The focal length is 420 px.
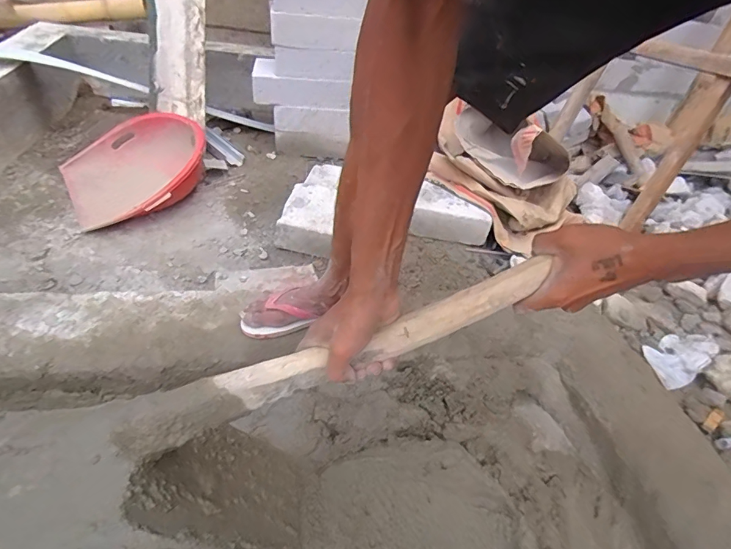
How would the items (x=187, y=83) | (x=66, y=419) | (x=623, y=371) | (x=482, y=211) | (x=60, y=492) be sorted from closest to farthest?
(x=60, y=492)
(x=66, y=419)
(x=623, y=371)
(x=482, y=211)
(x=187, y=83)

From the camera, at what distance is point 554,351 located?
0.882 meters

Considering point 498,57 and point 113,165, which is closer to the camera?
point 498,57

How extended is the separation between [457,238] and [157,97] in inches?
41.46

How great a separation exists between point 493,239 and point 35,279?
1.197 meters

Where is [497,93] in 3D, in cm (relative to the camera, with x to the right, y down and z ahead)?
(14.9, -20.4, 47.5)

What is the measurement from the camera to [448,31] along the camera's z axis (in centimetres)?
33.4

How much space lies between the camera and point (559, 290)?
1.324ft

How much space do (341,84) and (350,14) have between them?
205 mm

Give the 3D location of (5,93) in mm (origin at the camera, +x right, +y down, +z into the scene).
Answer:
(-1039, -521, 1218)

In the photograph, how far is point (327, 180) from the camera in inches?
50.47

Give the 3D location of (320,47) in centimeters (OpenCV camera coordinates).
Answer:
(-14.3, -73.1, 135.7)

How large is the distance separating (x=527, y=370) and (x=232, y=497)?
0.593m

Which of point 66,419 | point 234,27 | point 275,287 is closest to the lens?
point 66,419

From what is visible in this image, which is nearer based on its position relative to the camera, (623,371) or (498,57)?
(498,57)

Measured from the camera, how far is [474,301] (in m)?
0.427

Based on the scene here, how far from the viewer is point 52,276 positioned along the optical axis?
3.175 feet

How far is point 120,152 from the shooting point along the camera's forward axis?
1.304m

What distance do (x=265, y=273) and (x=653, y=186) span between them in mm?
1165

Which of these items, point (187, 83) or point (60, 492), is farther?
point (187, 83)

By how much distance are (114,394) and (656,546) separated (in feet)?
2.959

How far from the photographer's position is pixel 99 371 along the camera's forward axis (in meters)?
0.719

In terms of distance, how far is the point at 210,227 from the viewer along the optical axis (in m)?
1.174
